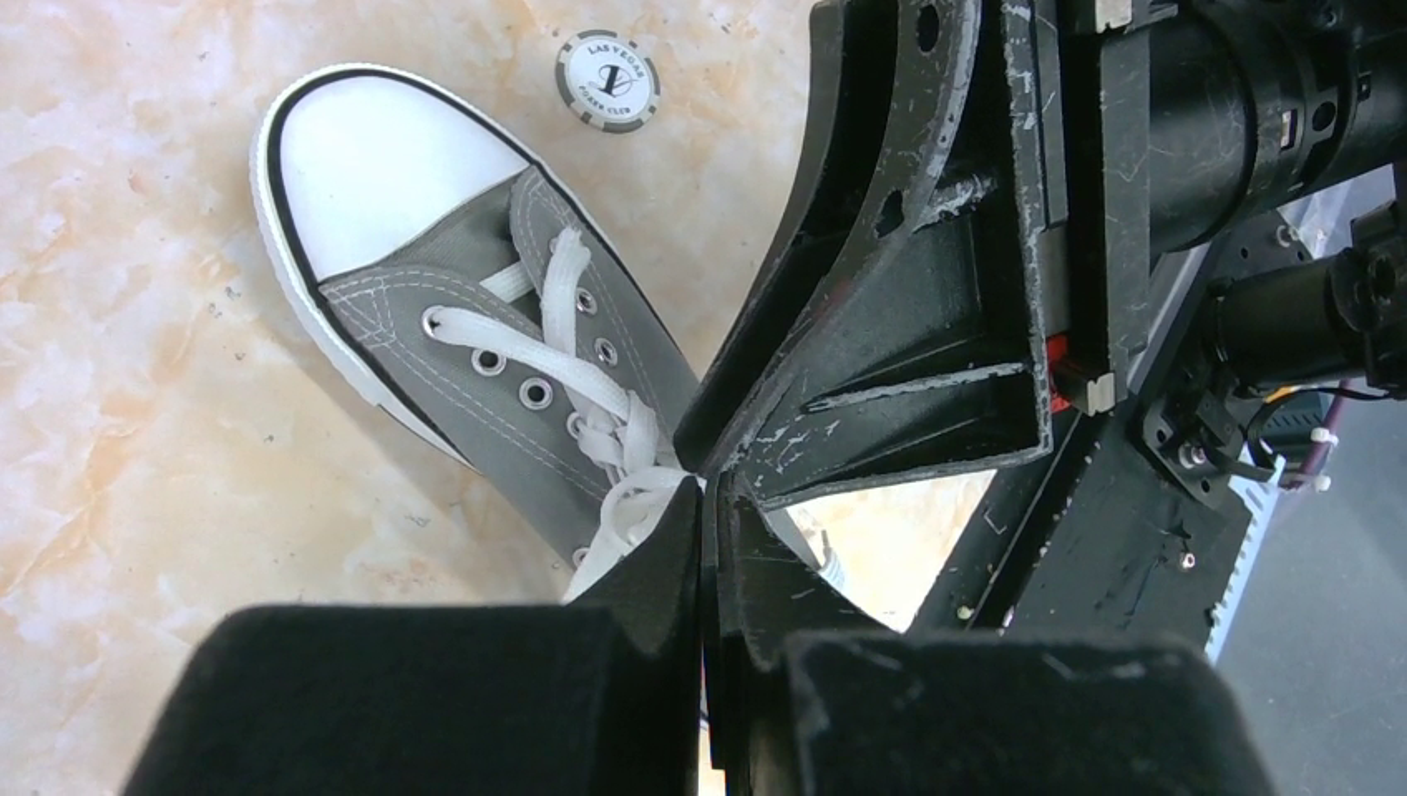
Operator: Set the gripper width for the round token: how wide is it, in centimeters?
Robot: 4.0cm
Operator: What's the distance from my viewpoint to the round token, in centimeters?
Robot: 27.0cm
